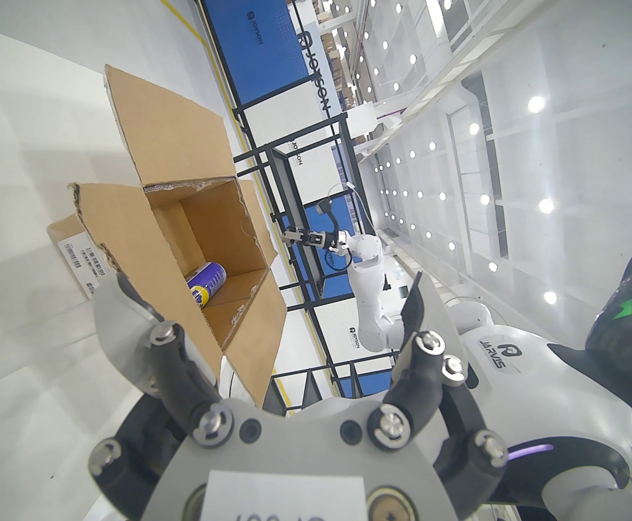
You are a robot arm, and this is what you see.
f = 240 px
Relative to the camera, the spot at pixel (530, 241) sits at a depth of 12.8 feet.
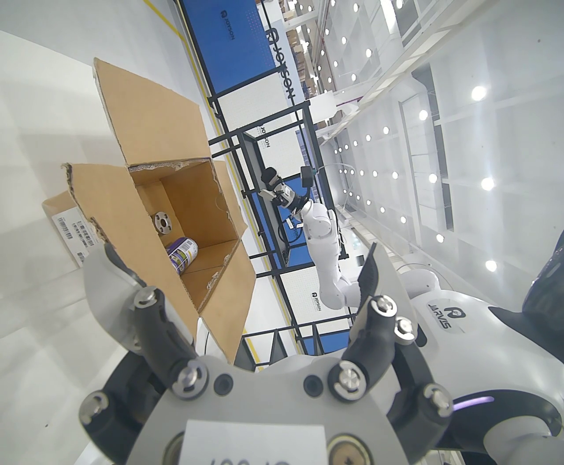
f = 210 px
Relative to the camera, the spot at pixel (413, 128) sits at a depth of 14.1 feet.
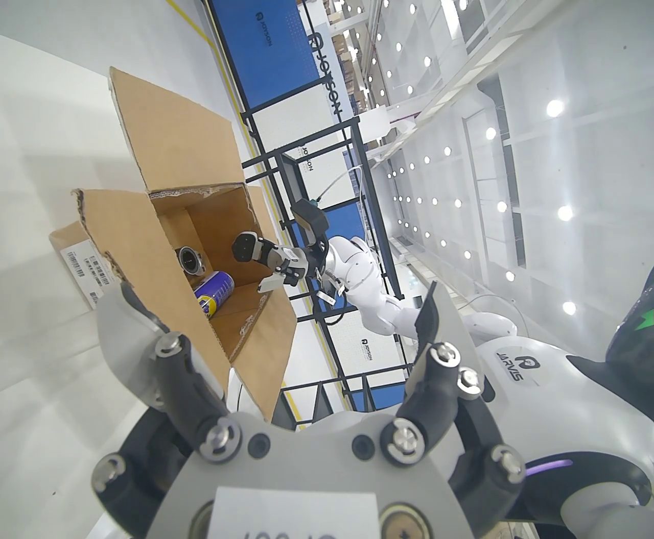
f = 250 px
Relative to the camera, the spot at pixel (219, 9) sits at a depth of 8.4 feet.
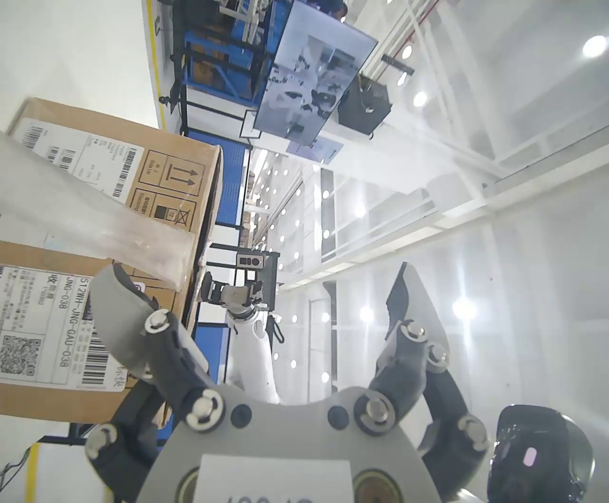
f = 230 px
Relative to the camera, the spot at pixel (521, 277) sits at a depth of 11.6 feet.
